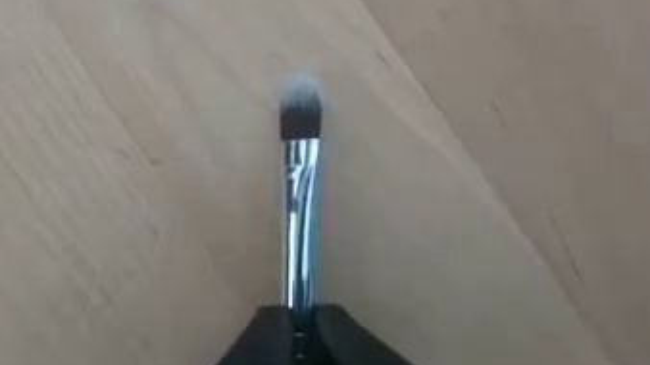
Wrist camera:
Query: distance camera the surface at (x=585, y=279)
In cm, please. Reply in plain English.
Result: It's about 9.7 centimeters away.
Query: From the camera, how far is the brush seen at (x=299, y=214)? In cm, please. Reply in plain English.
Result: I'd say 9.4 centimeters.
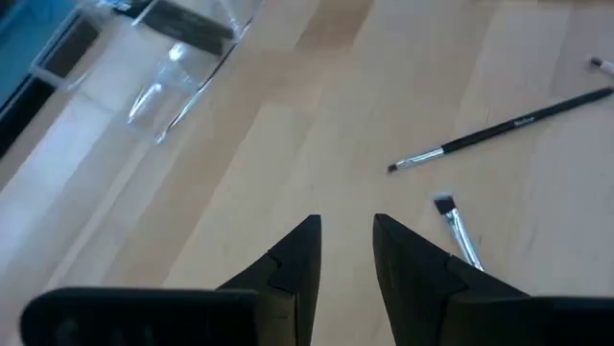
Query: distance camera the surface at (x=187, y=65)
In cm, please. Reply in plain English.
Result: It's about 28.5 centimeters away.
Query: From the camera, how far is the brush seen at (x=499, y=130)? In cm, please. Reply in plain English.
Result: I'd say 19.2 centimeters.
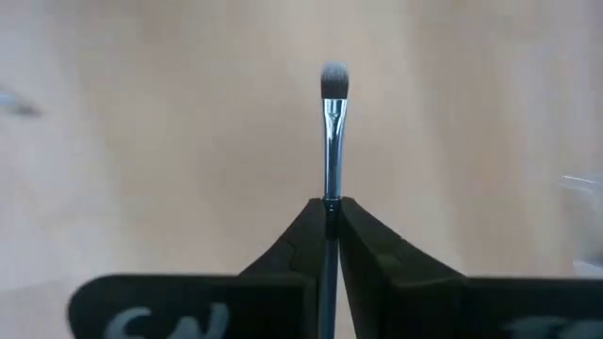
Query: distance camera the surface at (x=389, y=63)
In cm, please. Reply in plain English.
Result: It's about 15.9 centimeters away.
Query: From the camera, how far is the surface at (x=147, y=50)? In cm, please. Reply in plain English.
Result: I'd say 15.8 centimeters.
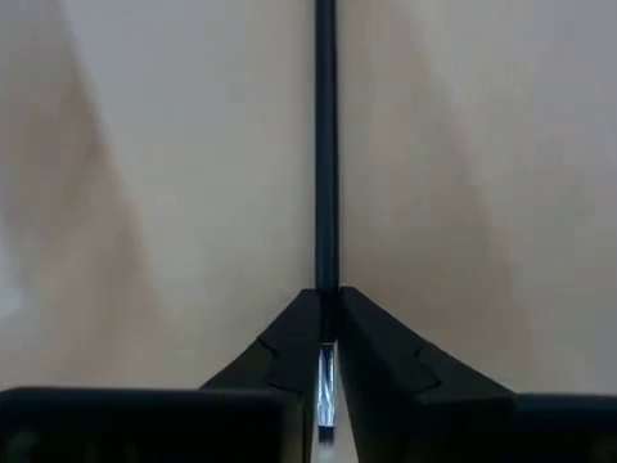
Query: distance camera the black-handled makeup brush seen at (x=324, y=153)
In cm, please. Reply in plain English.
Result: It's about 10.6 centimeters away.
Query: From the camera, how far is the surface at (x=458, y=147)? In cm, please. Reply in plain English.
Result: I'd say 10.1 centimeters.
